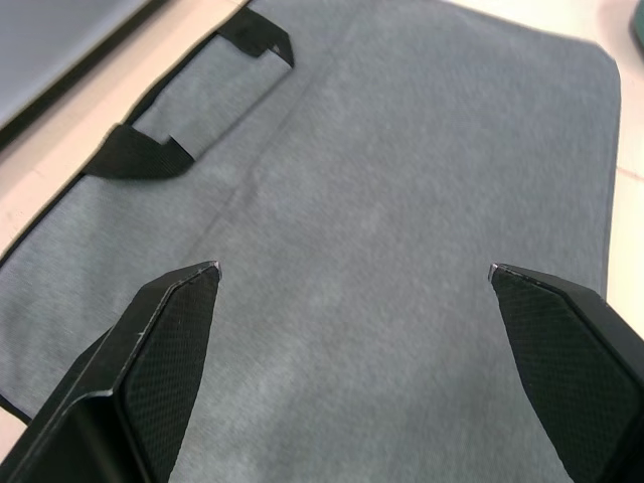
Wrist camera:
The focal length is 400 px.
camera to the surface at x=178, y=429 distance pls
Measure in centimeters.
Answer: 7.3 cm
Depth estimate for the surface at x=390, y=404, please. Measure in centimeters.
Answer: 15.4 cm
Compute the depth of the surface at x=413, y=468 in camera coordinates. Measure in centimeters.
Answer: 14.3 cm
